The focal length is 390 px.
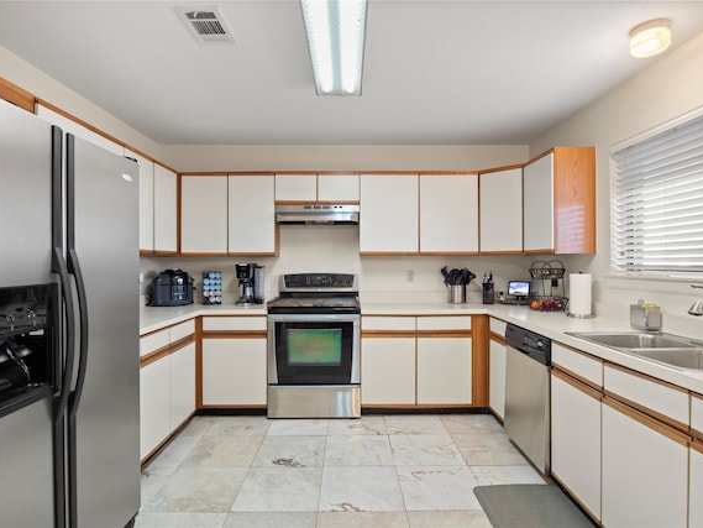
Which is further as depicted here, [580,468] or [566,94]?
[566,94]

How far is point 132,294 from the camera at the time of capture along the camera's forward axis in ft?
5.90

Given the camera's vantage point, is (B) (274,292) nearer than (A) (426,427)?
No

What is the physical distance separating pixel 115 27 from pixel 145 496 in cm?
246

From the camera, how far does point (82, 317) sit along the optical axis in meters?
1.38

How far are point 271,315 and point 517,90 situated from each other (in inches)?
97.3

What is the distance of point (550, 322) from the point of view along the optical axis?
8.17ft

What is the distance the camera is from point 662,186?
2.25 metres

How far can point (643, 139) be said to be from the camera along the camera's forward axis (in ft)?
7.69

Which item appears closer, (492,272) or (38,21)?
(38,21)

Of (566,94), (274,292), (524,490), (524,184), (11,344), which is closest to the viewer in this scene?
(11,344)

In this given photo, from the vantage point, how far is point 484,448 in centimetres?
267

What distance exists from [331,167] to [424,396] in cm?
231

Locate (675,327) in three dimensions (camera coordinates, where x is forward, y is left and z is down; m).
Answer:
(2.07, -1.74, 0.34)

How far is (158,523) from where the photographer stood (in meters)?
1.92

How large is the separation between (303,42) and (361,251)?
189 cm

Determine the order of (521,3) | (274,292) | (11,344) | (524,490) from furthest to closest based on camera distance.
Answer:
(274,292), (524,490), (521,3), (11,344)

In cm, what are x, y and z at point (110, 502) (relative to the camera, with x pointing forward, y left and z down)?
(165, 102, 101)

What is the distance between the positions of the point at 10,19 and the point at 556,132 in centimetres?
372

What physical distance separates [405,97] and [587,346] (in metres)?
1.93

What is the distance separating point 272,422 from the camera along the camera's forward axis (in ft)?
10.3

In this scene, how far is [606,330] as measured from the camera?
2183mm

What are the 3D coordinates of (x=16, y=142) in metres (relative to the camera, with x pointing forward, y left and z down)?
(1.19, 1.03, -0.37)
